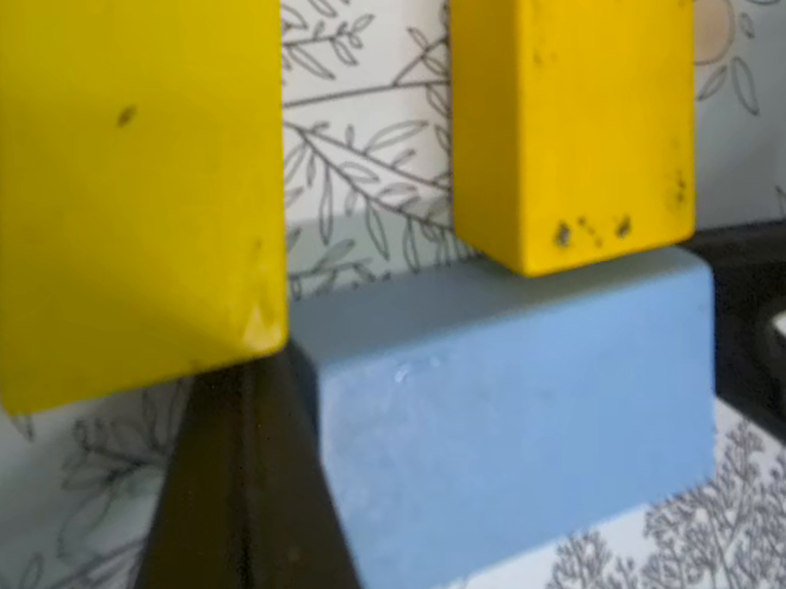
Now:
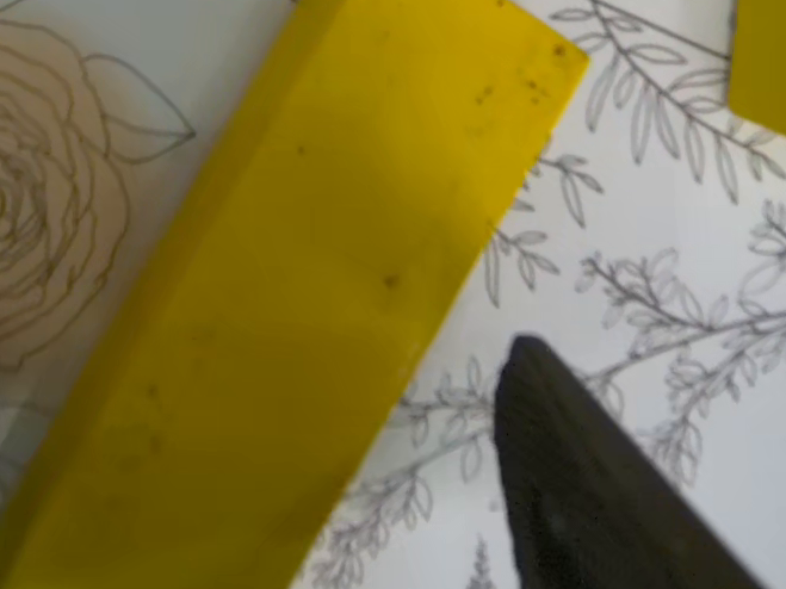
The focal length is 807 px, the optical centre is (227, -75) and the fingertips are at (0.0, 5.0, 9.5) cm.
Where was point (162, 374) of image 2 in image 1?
out of view
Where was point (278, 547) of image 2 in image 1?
out of view
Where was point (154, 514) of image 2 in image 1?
out of view
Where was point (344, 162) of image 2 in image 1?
out of view
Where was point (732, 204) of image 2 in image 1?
[29, 442]
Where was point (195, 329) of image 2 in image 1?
out of view
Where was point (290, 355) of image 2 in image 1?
out of view
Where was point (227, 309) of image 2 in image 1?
out of view
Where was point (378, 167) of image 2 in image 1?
out of view
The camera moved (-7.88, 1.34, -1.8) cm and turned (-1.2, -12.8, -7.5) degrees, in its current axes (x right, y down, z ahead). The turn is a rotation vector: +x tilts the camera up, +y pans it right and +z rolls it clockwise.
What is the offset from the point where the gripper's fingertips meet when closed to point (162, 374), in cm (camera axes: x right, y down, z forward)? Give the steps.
In image 1: out of view, so can't triangulate
Estimated depth ≈ 8.7 cm
Right of the camera ≈ -0.7 cm
Down from the camera ≈ 4.5 cm
From the fingertips = (right, down, depth) − fingertips = (-0.7, 4.5, 8.7) − (0.0, 5.0, 9.5) = (-0.7, -0.5, -0.8) cm
Between the fingers? yes
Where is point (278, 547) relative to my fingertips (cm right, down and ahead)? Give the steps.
In image 1: out of view, so can't triangulate
Estimated depth ≈ 9.0 cm
Right of the camera ≈ 0.6 cm
Down from the camera ≈ 6.5 cm
From the fingertips = (right, down, depth) − fingertips = (0.6, 6.5, 9.0) − (0.0, 5.0, 9.5) = (0.6, 1.5, -0.5) cm
Between the fingers? maybe
